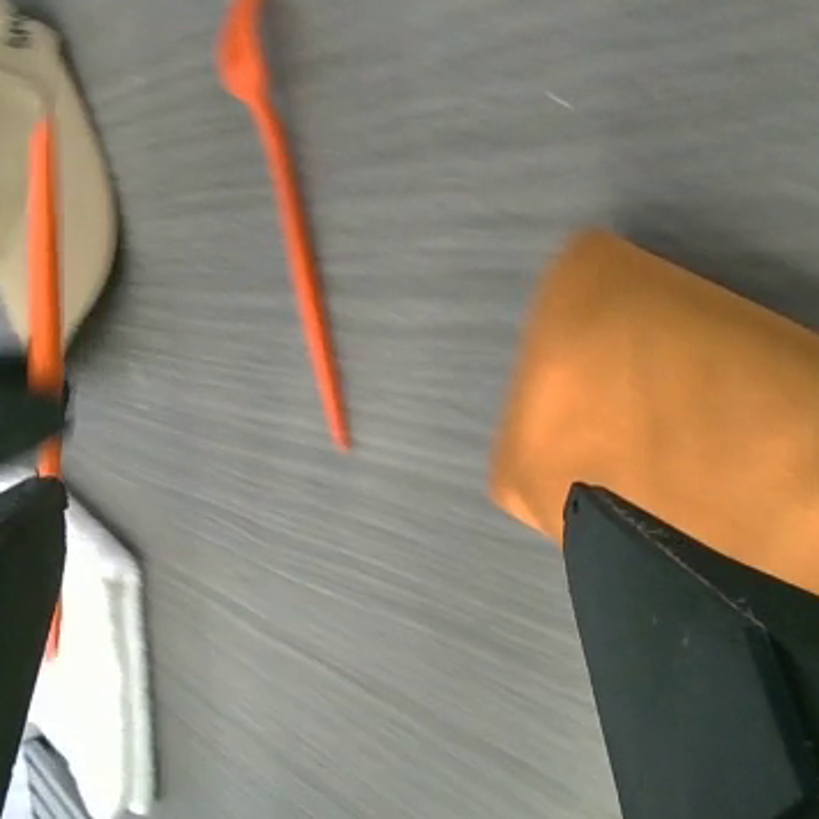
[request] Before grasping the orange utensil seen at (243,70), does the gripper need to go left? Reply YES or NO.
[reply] YES
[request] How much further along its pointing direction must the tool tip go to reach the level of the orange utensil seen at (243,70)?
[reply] Around 21.4 centimetres forward.
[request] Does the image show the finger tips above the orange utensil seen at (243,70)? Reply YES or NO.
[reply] NO.
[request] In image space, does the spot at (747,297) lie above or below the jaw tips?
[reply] In the frame, the spot at (747,297) is above the jaw tips.
